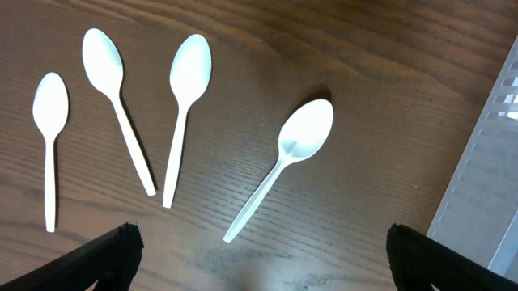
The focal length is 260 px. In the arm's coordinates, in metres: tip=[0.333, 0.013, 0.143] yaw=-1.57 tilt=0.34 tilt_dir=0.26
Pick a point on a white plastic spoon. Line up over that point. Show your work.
White plastic spoon: pixel (306, 128)
Going straight down, the gripper lands at: (275, 161)
Offset right in the image ≈ 0.027 m
Offset up in the image ≈ 0.031 m
Image right, in the arm's axes = (cos(yaw), sin(yaw)) = (cos(-1.57), sin(-1.57)) = (0.001, -1.000)
Image up, in the arm's axes = (-sin(yaw), cos(yaw)) = (1.000, 0.001)
Move = offset right × image right + offset up × image up = 0.027 × (0.001, -1.000) + 0.031 × (1.000, 0.001) = (0.031, -0.027) m
Target = tip + move = (0.333, 0.013) + (0.031, -0.027) = (0.364, -0.014) m
Length of the move = √(0.031² + (-0.027)²) = 0.041 m
Lined up before the move (within 0.02 m)? 0.041 ≥ 0.02, so no
